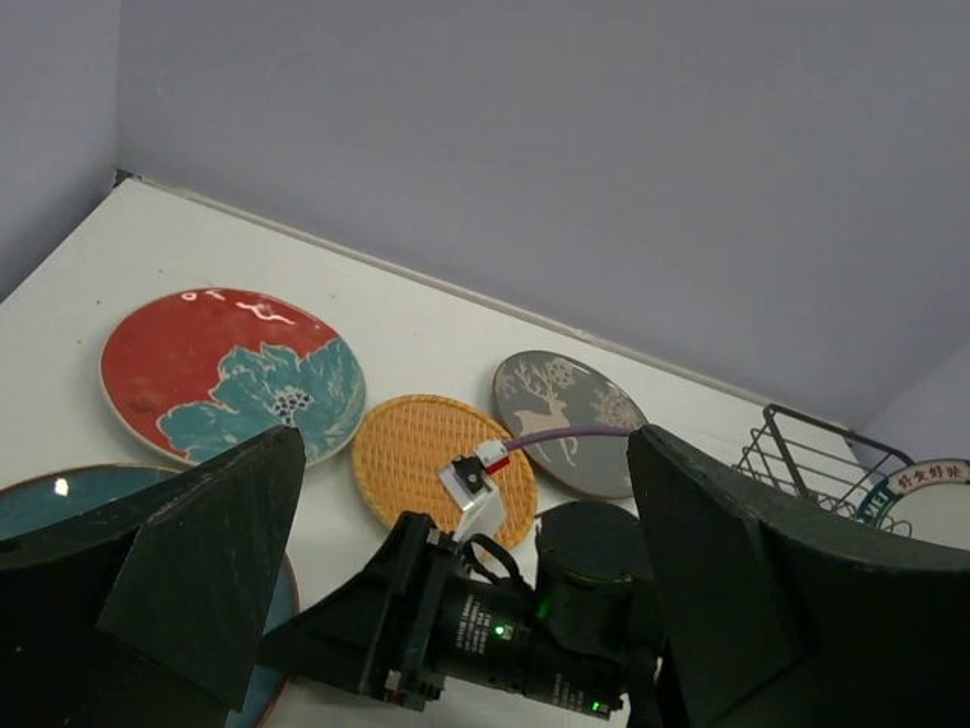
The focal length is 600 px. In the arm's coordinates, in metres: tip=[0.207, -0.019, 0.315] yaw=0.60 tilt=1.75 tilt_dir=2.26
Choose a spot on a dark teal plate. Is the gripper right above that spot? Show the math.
Dark teal plate: pixel (41, 501)
Going straight down, the gripper lands: below the picture
Offset right in the picture ≈ -0.172 m
Offset up in the picture ≈ 0.124 m
Picture right, in the arm's axes = (cos(yaw), sin(yaw)) = (cos(0.60), sin(0.60)) = (0.825, 0.565)
Picture up, in the arm's axes = (-sin(yaw), cos(yaw)) = (-0.565, 0.825)
Move = offset right × picture right + offset up × picture up = -0.172 × (0.825, 0.565) + 0.124 × (-0.565, 0.825) = (-0.212, 0.005) m
Target = tip + move = (0.207, -0.019) + (-0.212, 0.005) = (-0.005, -0.014) m
Length of the move = √((-0.212)² + 0.005²) = 0.212 m
Lined up (within 0.02 m)? 0.212 ≥ 0.02, so no
